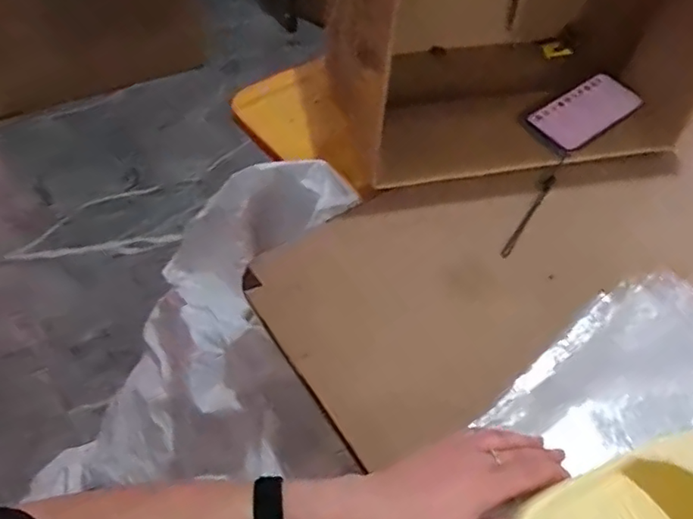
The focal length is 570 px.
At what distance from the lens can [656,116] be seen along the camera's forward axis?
745 millimetres

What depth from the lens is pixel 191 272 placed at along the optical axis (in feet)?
2.545

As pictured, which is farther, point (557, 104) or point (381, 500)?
point (557, 104)

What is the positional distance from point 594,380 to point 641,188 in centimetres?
31.5

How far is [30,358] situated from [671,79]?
1.340 meters

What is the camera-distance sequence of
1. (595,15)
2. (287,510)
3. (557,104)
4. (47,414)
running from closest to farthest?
1. (287,510)
2. (557,104)
3. (595,15)
4. (47,414)

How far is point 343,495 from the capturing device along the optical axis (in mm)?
439

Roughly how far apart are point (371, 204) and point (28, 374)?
1.018 m

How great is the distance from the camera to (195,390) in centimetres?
66.6

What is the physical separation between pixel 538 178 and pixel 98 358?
1.061 meters

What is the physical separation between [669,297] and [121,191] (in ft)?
4.842

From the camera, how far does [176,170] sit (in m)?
1.704

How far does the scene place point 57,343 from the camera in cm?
132.7

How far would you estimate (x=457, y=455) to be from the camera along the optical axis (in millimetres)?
455

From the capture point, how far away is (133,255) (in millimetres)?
1503

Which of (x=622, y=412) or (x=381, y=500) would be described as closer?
(x=381, y=500)

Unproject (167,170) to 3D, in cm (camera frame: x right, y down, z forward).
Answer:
(-52.6, -26.2, 169.8)

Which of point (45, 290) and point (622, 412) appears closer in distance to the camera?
point (622, 412)

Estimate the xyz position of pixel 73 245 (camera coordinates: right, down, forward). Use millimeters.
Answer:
(-695, -36, 1470)

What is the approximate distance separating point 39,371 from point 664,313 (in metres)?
1.254

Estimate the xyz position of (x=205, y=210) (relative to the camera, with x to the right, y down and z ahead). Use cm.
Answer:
(-17.9, -6.2, 73.1)

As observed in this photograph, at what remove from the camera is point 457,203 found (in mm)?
671

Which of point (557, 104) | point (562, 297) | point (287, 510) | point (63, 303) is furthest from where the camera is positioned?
point (63, 303)
